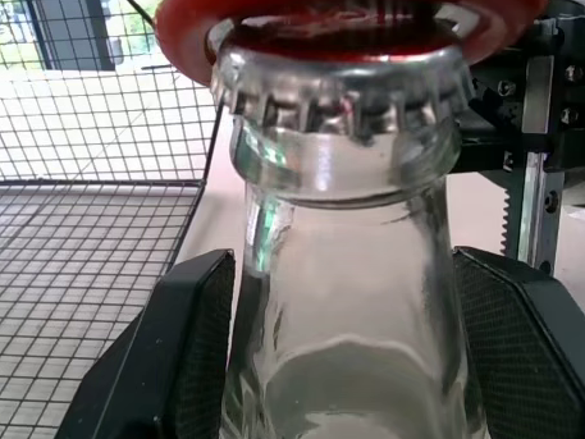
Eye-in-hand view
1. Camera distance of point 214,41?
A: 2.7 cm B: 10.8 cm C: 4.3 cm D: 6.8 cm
D
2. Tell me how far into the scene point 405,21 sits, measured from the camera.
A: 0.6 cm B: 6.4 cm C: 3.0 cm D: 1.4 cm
B
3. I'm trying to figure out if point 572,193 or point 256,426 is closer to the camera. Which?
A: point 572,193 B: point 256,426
B
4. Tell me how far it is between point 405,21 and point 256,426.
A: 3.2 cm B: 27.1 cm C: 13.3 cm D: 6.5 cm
D
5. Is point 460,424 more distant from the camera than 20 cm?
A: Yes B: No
B
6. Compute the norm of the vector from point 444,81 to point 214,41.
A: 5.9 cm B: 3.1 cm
B
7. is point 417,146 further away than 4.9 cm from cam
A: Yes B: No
A
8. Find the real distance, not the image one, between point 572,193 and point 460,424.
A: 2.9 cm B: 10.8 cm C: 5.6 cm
B
